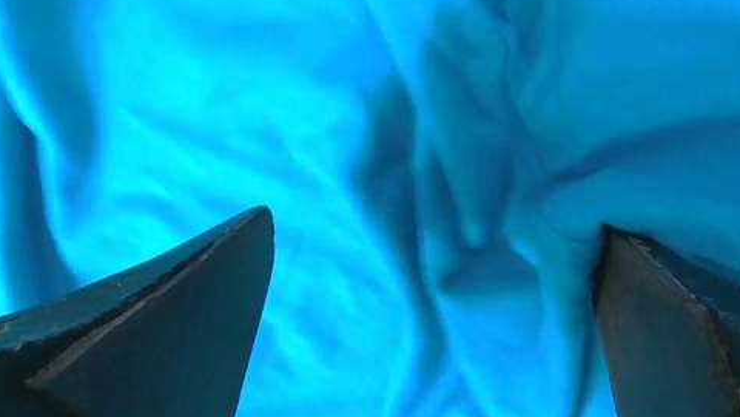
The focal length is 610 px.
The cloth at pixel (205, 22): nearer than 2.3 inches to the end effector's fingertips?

nope

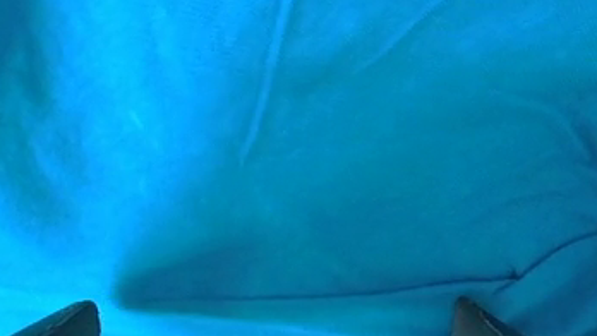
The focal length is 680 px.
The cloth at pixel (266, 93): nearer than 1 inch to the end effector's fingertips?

nope

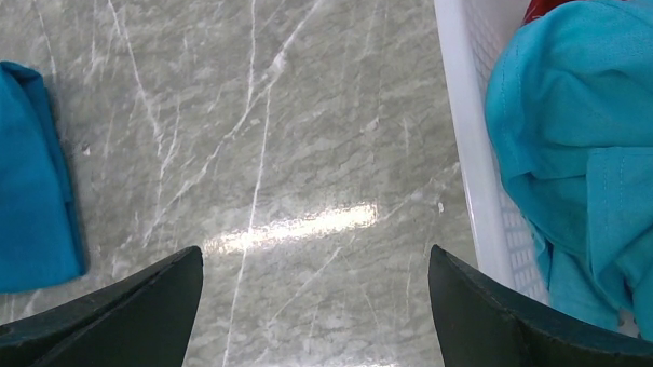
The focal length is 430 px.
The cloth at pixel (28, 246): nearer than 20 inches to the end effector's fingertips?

yep

